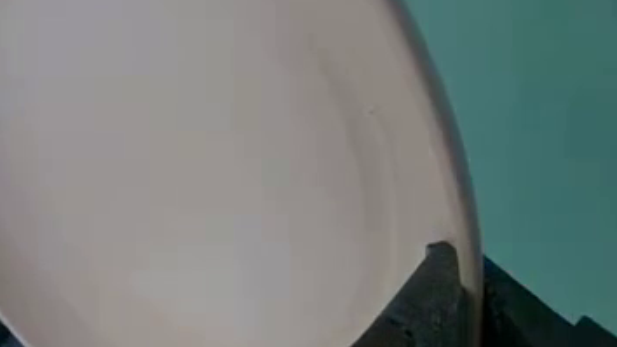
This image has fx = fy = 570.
Depth to the spot at pixel (72, 248), please. I need it in cm. Digits only. -> 19.8
From where this photo was taken, how far away is the spot at pixel (537, 168)? I need it in cm. Digits only. -> 17.3
Looking at this photo, what's the depth of the spot at pixel (502, 63)? I need it in cm. Digits only. -> 18.0
